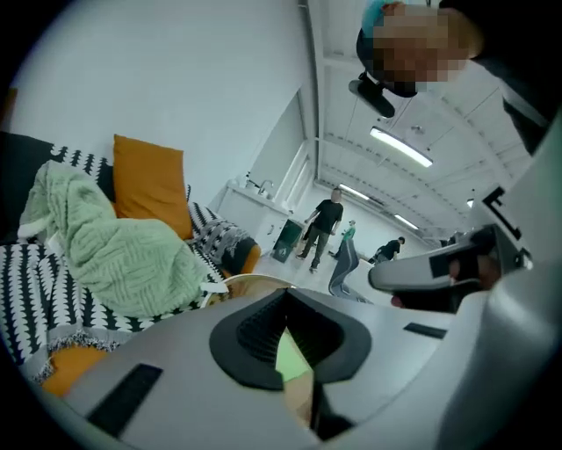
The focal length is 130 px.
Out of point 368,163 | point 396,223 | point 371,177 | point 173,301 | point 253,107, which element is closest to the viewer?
point 173,301

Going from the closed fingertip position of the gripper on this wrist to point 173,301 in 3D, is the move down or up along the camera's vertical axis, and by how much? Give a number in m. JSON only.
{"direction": "down", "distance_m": 0.157}

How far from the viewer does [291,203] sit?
419.1cm

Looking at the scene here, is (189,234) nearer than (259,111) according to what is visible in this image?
Yes

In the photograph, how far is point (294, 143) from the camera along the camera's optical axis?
8.202 ft

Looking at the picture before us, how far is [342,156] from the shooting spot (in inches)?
132.47

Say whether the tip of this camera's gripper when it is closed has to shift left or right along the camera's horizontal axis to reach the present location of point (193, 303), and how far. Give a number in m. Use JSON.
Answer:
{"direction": "left", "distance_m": 0.305}

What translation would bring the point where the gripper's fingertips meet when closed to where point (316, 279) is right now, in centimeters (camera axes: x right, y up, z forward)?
(60.4, -95.1, 213.5)

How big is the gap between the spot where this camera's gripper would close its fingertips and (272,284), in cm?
57.4

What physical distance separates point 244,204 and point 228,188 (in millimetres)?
236

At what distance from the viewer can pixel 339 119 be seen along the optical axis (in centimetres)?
214.9

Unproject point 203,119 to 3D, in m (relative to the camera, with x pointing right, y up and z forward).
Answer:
(-0.506, 0.667, 0.639)

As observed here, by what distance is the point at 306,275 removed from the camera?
7.184 feet

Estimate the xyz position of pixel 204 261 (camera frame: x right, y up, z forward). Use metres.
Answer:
(-0.370, -0.180, 0.560)

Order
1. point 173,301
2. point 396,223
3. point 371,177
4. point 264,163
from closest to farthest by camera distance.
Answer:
point 173,301 < point 264,163 < point 371,177 < point 396,223

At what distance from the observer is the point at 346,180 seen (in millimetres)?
4198

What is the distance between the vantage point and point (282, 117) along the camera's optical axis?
163.3cm

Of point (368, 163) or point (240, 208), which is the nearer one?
point (240, 208)

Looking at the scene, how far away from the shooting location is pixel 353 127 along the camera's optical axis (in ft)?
7.100

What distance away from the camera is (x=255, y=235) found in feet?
3.630

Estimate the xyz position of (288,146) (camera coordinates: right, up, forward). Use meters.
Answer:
(0.111, 1.468, 2.310)

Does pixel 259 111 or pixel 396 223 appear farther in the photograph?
pixel 396 223

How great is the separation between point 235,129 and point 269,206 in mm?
703

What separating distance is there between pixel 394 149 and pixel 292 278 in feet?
10.355

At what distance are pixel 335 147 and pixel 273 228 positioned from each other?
3.022 meters

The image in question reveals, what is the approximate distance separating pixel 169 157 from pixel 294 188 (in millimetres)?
3520

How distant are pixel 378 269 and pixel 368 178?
15.459ft
